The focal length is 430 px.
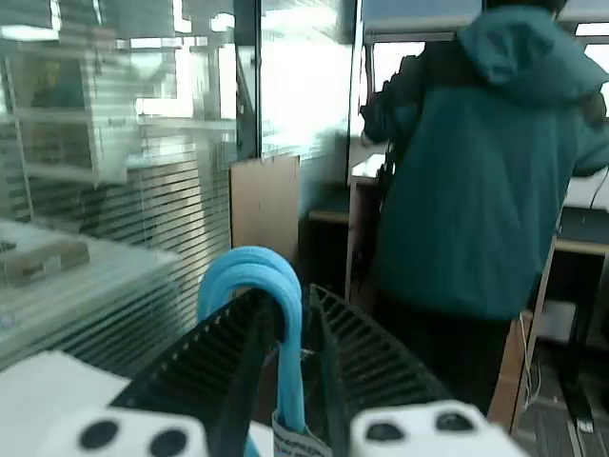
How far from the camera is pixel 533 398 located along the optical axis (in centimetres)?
191.8

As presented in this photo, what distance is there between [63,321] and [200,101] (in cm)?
58.7

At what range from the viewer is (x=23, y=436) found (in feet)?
1.846

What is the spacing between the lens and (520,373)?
1.271 meters

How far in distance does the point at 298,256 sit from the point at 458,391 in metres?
0.802

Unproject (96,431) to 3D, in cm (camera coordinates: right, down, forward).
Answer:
(-3.6, 3.4, 7.1)

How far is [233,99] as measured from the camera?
3.906 feet

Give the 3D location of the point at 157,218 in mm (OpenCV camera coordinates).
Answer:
(-365, -24, 1008)

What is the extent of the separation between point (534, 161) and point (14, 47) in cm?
91.6

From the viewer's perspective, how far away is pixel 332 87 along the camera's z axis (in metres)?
1.799

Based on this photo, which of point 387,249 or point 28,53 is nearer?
point 28,53

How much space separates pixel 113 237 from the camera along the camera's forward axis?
2.976ft

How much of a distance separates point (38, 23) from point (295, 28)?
901 mm

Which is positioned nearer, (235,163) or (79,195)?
(79,195)

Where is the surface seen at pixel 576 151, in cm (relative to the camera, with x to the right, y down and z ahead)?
(50.4, -14.8, 82.6)

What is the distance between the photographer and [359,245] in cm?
126.5

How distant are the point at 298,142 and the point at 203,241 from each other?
585 mm

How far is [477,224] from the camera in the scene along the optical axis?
2.862ft

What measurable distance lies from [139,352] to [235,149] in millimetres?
592

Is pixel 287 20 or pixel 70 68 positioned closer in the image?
pixel 70 68

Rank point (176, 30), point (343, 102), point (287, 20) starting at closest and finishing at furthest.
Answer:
point (176, 30) → point (287, 20) → point (343, 102)

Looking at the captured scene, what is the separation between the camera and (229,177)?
121.7 cm

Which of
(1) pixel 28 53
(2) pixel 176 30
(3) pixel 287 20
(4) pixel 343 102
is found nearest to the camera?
(1) pixel 28 53
